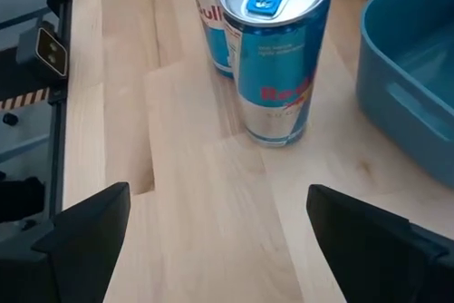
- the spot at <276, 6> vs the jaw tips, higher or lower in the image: higher
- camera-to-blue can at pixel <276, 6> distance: 13 cm
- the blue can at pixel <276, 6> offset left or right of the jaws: 3 cm right
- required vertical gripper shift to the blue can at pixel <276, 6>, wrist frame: 7 cm up
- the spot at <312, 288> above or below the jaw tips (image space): below
